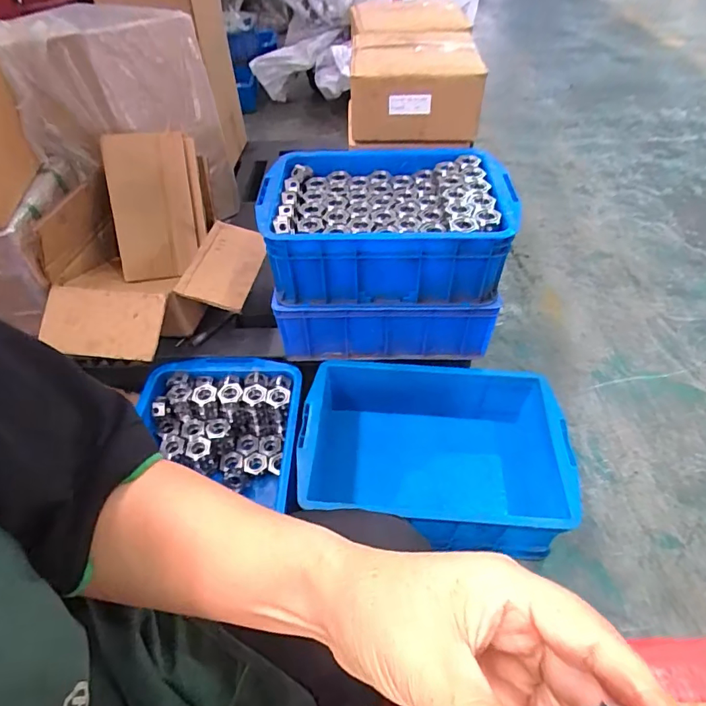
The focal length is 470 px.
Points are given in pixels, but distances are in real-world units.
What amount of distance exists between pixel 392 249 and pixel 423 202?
6.79 inches

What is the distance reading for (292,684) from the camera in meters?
0.332

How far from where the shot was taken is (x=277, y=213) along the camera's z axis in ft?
2.603

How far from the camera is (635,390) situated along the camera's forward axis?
1.070 metres

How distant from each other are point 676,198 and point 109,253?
1854 millimetres

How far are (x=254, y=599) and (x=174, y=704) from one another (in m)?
0.161

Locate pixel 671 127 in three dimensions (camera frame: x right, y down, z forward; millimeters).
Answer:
(1438, -1018, 2109)

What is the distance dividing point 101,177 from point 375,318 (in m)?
0.675

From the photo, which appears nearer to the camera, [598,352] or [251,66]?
[598,352]

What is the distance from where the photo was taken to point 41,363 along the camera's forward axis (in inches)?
10.48

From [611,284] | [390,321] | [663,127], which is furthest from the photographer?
[663,127]

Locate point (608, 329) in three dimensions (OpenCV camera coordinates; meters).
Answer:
(0.667, -0.061, 1.218)

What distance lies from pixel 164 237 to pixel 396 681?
1015mm

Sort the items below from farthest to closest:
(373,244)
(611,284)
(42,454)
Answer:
(611,284), (373,244), (42,454)

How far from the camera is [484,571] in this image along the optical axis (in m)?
0.179

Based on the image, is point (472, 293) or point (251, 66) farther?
point (251, 66)

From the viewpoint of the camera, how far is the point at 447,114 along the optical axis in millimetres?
939

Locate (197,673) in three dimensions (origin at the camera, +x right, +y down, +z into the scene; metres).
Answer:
(-0.108, 0.223, 0.325)

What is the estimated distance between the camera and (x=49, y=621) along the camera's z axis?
22.0 cm

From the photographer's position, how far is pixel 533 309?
127.6 cm

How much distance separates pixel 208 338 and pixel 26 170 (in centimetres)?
58.1

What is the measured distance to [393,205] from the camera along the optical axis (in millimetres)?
852

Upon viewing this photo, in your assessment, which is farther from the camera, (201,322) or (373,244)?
(201,322)
